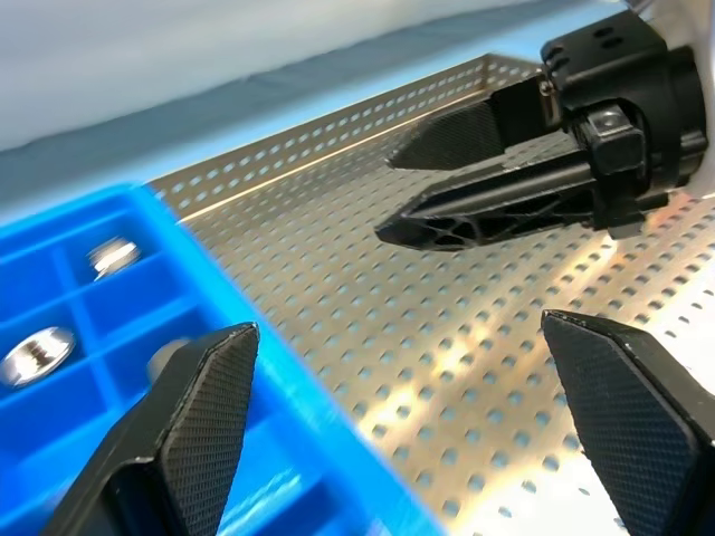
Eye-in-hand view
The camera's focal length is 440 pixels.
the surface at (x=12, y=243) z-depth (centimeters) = 24.4
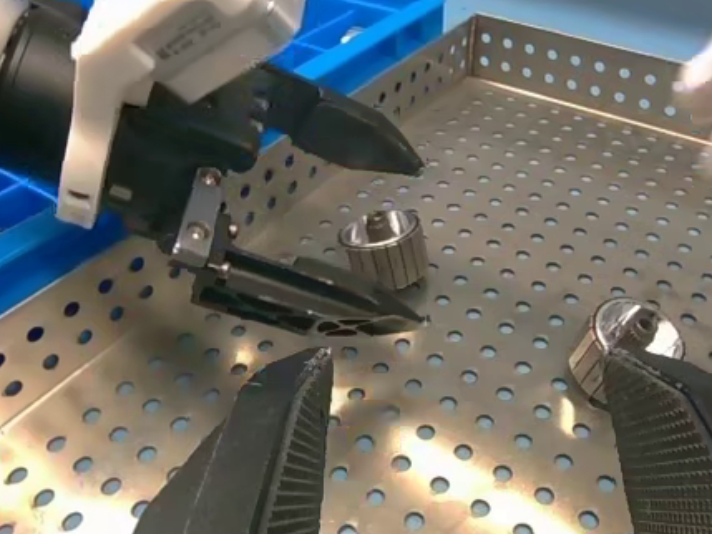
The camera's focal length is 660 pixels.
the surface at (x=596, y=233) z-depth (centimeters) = 32.6
